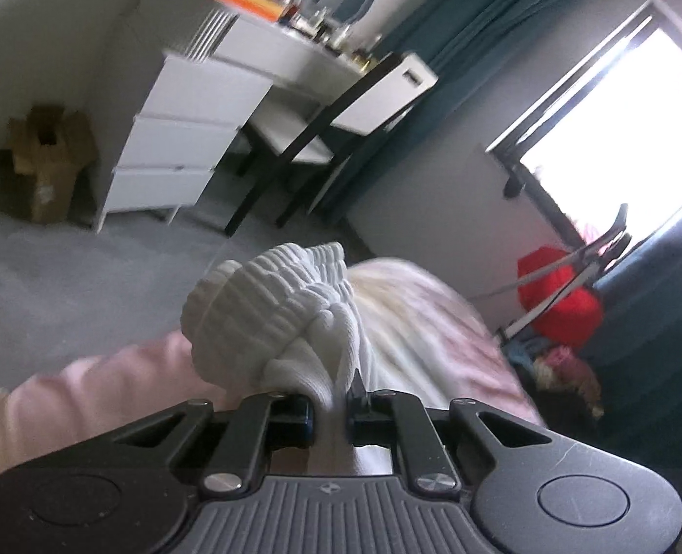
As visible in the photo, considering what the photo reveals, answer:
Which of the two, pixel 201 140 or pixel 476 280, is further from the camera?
pixel 476 280

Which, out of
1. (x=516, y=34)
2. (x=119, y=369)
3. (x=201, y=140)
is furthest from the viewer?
(x=516, y=34)

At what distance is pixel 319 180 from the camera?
1518mm

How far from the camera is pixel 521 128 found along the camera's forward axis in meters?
1.501

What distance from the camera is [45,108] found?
76.5 cm

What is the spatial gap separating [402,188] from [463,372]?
140.3 cm

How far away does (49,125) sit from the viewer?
0.801 meters

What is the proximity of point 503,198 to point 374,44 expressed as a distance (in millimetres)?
912

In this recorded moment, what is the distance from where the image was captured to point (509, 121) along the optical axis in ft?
4.888

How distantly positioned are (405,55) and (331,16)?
57.3 cm

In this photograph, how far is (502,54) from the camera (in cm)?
134.4

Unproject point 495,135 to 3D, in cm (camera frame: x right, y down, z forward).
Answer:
(73.5, -67.6, 153.0)

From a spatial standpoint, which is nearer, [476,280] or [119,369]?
[119,369]

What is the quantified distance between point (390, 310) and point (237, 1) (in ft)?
2.538

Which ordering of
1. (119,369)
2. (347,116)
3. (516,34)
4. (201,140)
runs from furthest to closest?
1. (516,34)
2. (347,116)
3. (201,140)
4. (119,369)

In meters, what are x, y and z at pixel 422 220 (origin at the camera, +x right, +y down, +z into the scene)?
(0.402, -0.278, 1.753)

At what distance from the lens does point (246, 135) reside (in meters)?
1.220

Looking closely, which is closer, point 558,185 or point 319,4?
point 319,4

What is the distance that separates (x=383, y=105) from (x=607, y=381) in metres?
1.521

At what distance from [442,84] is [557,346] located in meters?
1.288

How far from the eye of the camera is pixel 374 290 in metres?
0.549

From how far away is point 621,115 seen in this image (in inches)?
48.55

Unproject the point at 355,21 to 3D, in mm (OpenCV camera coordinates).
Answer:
(67, -1049, 1226)
